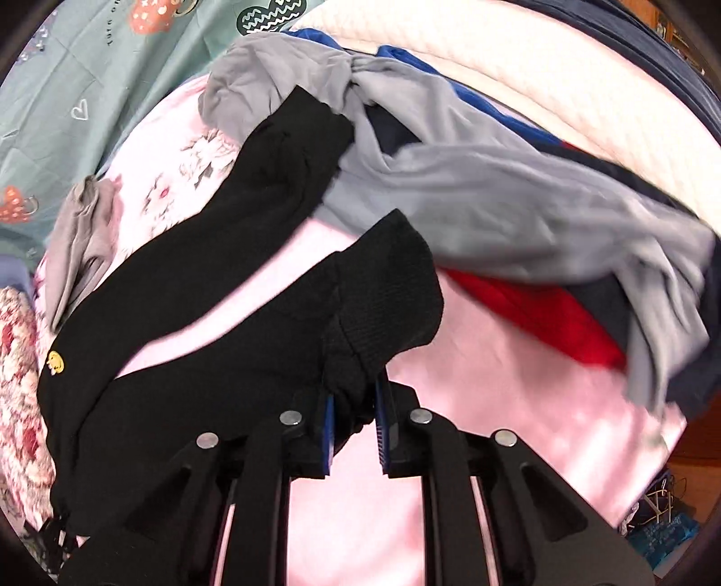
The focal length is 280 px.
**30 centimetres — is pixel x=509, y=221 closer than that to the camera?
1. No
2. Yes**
2

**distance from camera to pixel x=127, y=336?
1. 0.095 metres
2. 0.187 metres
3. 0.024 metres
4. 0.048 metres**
2

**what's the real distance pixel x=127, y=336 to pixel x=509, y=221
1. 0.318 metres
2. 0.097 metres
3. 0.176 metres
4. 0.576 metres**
1

